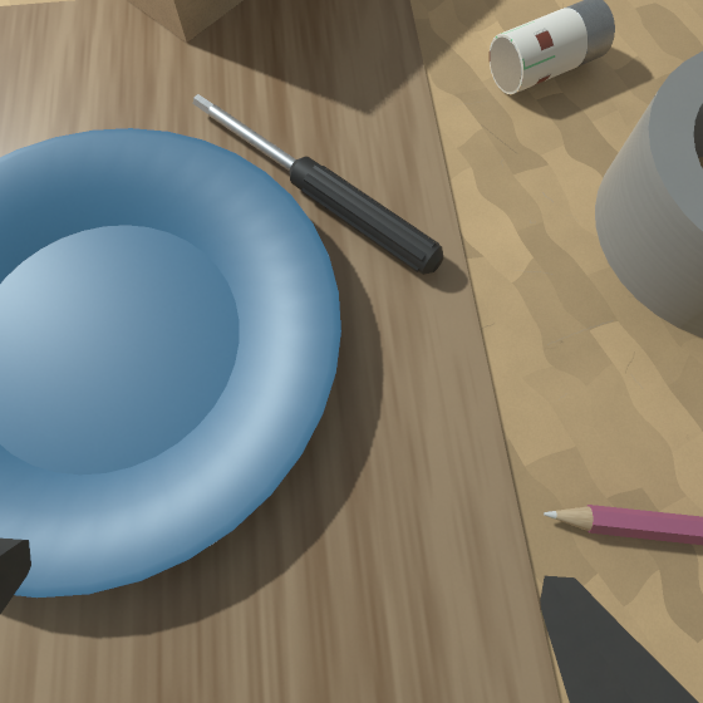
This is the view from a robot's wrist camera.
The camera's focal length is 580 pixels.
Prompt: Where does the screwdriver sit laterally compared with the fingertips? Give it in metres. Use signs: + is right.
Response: 0.003

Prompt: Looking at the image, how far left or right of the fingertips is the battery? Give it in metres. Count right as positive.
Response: 0.093

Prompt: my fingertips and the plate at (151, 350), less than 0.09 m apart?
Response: nope

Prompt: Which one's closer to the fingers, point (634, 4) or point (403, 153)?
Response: point (403, 153)

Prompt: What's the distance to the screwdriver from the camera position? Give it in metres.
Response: 0.233

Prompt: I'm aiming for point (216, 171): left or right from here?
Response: left

